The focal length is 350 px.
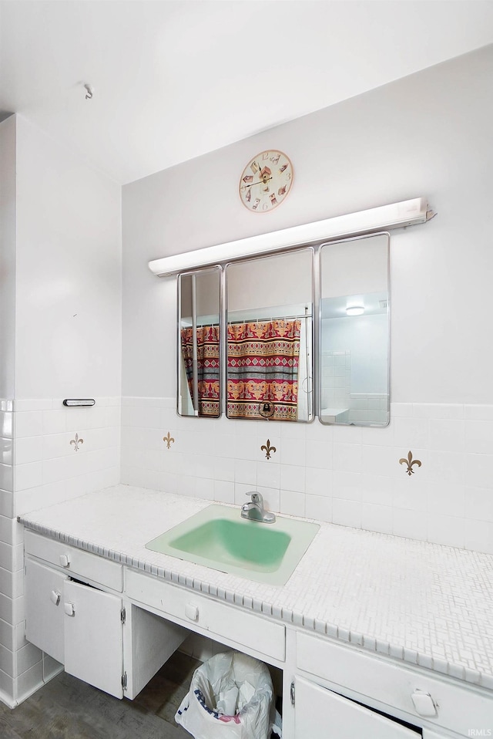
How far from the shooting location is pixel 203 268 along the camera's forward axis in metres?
1.79

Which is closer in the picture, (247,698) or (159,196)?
(247,698)

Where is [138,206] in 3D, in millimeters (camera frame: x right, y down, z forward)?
(-631, -950, 2027)

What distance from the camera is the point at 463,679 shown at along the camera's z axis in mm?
746

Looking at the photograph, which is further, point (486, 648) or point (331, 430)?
point (331, 430)

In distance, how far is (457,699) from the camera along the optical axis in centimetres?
76

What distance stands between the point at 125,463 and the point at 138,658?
3.17ft

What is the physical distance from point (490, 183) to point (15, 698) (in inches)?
109

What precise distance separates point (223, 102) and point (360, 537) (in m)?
1.85

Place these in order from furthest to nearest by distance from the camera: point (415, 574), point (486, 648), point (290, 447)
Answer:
point (290, 447), point (415, 574), point (486, 648)

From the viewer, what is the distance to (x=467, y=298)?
1.24 metres

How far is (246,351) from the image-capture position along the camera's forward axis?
167 cm

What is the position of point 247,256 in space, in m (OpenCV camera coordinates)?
(0.01, -0.54, 1.65)

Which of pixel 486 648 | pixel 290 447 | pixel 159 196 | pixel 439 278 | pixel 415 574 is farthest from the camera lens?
pixel 159 196

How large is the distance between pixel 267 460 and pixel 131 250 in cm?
143

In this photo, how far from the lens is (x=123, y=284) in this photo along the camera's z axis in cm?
207

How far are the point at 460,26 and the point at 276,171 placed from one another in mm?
762

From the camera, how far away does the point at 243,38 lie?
3.92 ft

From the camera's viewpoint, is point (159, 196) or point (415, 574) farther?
point (159, 196)

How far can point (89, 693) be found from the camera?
1531mm

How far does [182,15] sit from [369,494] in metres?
1.79

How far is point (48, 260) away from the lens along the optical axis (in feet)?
5.47

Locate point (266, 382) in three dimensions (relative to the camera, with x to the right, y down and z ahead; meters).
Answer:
(0.09, 0.06, 1.62)
